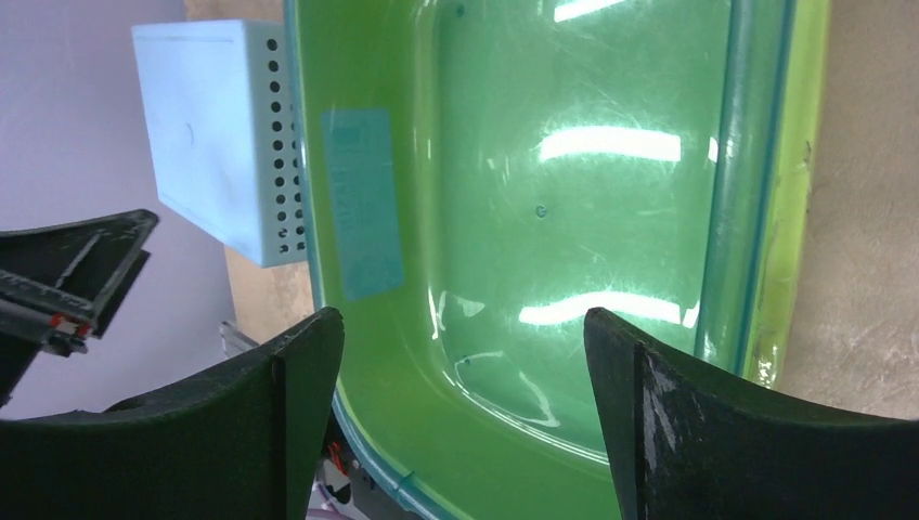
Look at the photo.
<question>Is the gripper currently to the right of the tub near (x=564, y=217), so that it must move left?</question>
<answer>No</answer>
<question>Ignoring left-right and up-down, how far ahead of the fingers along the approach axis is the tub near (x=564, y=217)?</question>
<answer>11 centimeters</answer>
